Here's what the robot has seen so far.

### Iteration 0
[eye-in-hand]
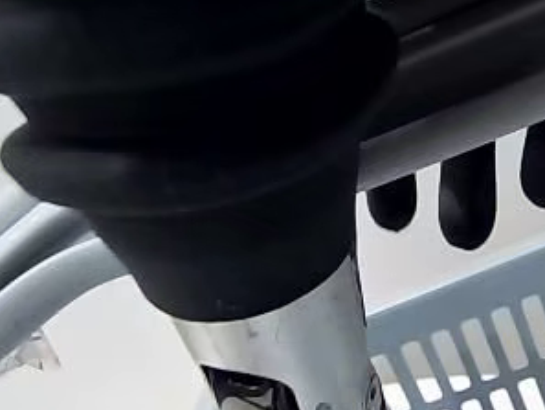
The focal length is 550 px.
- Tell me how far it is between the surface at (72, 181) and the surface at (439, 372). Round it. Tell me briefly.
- It comes to 9 inches.

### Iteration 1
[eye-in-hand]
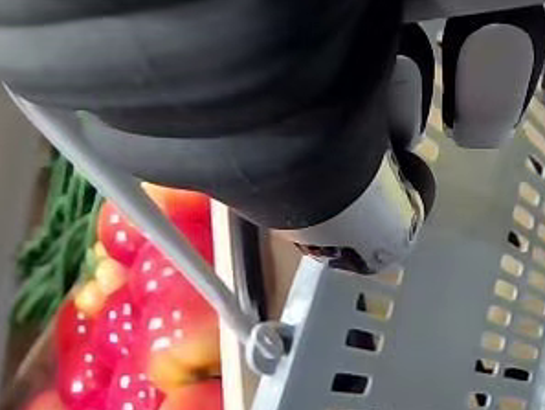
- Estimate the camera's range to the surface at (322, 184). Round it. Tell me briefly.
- Maybe 3 inches.
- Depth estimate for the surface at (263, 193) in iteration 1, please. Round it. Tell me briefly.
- Looks like 3 inches.
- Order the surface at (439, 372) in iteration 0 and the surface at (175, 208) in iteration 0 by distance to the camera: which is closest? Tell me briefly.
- The surface at (175, 208) in iteration 0 is closer to the camera.
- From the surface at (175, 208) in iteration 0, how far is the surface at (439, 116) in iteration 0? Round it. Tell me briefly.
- It comes to 2 inches.
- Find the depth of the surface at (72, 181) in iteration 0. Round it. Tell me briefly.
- Close to 3 inches.
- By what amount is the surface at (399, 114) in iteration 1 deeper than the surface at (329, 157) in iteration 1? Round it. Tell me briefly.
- Just about 1 inch.
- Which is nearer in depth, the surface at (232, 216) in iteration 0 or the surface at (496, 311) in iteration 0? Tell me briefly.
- Pretty sure it's the surface at (232, 216) in iteration 0.
